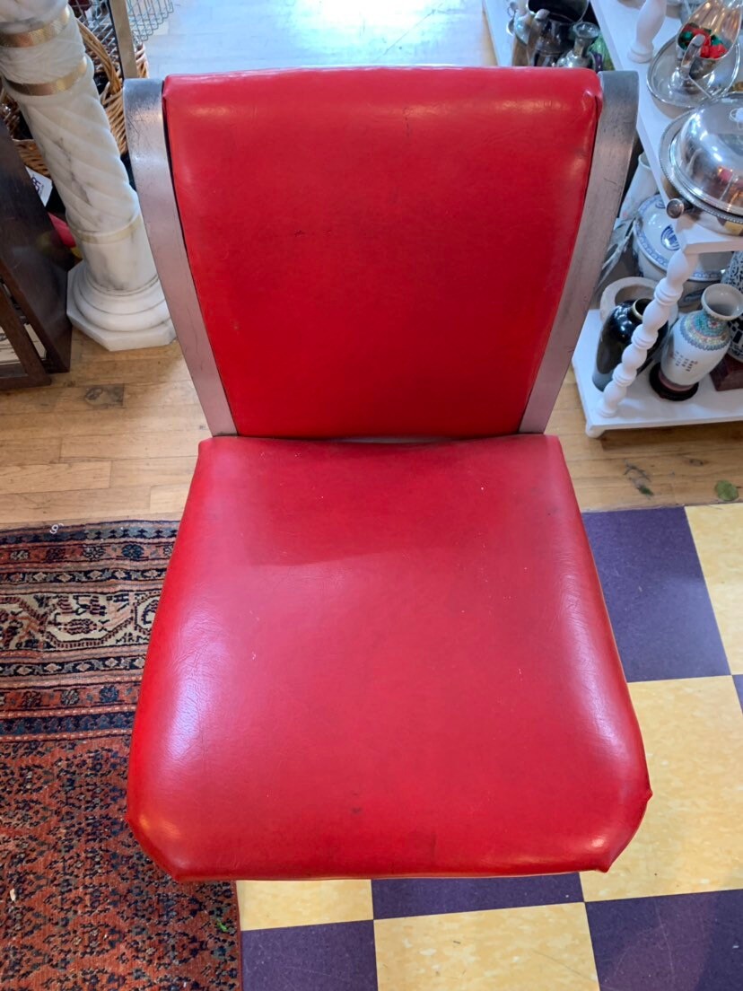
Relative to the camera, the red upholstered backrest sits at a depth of 121 cm.
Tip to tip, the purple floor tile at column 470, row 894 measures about 27 cm.
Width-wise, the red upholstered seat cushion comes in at 46 cm.
